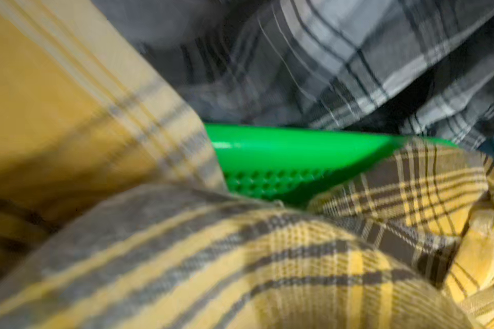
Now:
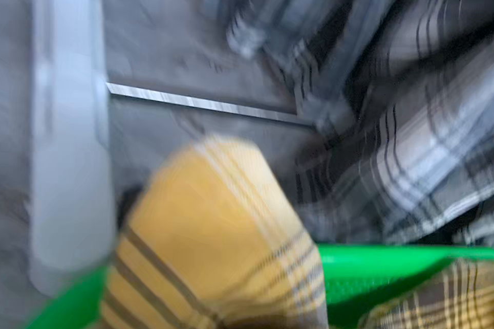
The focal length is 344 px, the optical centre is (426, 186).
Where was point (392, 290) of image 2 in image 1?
[330, 182]
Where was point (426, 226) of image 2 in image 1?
[363, 105]
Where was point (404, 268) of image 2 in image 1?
[338, 158]
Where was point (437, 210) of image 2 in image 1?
[375, 81]
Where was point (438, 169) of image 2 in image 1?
[366, 5]
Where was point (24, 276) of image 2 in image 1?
out of view
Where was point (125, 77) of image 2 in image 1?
out of view
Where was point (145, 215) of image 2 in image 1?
out of view
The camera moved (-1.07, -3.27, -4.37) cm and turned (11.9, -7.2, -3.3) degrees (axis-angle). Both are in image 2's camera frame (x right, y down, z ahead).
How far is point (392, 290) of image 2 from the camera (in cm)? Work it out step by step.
Match in image 1: (330, 182)
Lens distortion: small, but non-square pixels can throw off triangulation
Estimated depth ≈ 26.6 cm
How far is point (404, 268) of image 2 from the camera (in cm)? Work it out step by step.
Match in image 1: (338, 158)
Lens distortion: small, but non-square pixels can throw off triangulation
Estimated depth ≈ 25.8 cm
